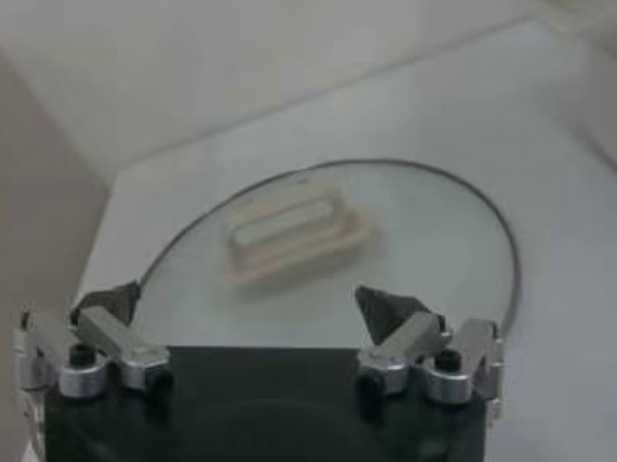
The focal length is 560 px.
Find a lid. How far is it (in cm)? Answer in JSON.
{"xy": [339, 226], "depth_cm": 38.0}
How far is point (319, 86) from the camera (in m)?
0.652
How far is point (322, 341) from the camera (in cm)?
34.9
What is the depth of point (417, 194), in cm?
43.1
